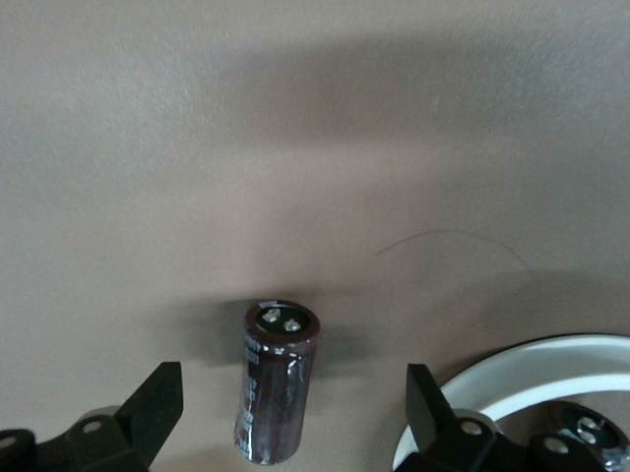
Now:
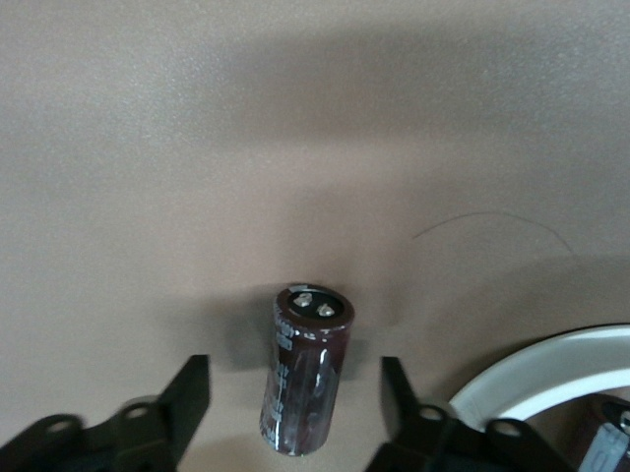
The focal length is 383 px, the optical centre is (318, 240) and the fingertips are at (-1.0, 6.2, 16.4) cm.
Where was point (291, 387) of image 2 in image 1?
[260, 399]
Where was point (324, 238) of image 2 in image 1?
[292, 255]
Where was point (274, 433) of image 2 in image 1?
[246, 443]
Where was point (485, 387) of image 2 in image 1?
[451, 396]
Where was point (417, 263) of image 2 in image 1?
[381, 278]
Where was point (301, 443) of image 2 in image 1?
[273, 453]
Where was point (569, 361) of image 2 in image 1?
[528, 370]
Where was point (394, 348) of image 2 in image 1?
[363, 358]
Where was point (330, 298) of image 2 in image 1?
[297, 313]
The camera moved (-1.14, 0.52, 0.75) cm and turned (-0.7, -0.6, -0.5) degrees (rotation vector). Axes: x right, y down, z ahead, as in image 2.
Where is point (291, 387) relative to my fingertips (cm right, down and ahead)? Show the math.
Match in image 1: (260, 399)
Lens distortion: small
Without the rotation = (260, 399) rotated by (0.7, 0.6, 0.5) degrees = (263, 393)
Parallax in x = 263 - 291 = -28 px
Pixels from centre = 263 - 318 = -55 px
Depth = (focal length * move right - pixels from centre * move ahead) / parallax = (383 * (-1.14) - (-55) * 0.75) / (-28) = (-436.62 - (-41.25)) / (-28) = -395.37 / (-28) = 14.1 cm
Right of the camera = (x - centre x) * depth / focal length = (291 - 318) * 14.1 / 383 = -1.0 cm
Down from the camera = (y - centre y) * depth / focal length = (387 - 240) * 14.1 / 383 = 5.4 cm
From the fingertips = (right, down, depth) - fingertips = (-1.0, 5.4, 14.1) - (-1.0, 6.2, 16.4) = (0.0, -0.8, -2.3) cm
Would the fingertips close on that exact spot? yes
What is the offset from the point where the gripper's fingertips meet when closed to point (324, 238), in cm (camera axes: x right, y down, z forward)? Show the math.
Match in image 1: (292, 255)
Lens distortion: small
Without the rotation = (292, 255) rotated by (0.7, 0.6, 0.5) degrees = (296, 250)
Parallax in x = 296 - 324 = -28 px
Pixels from centre = 296 - 318 = -22 px
Depth = (focal length * move right - pixels from centre * move ahead) / parallax = (383 * (-1.14) - (-22) * 0.75) / (-28) = (-436.62 - (-16.5)) / (-28) = -420.12 / (-28) = 15.0 cm
Right of the camera = (x - centre x) * depth / focal length = (324 - 318) * 15.0 / 383 = 0.2 cm
Down from the camera = (y - centre y) * depth / focal length = (238 - 240) * 15.0 / 383 = -0.1 cm
From the fingertips = (right, down, depth) - fingertips = (0.2, -0.1, 15.0) - (-1.0, 6.2, 16.4) = (1.2, -6.3, -1.4) cm
Would the fingertips close on that exact spot? no
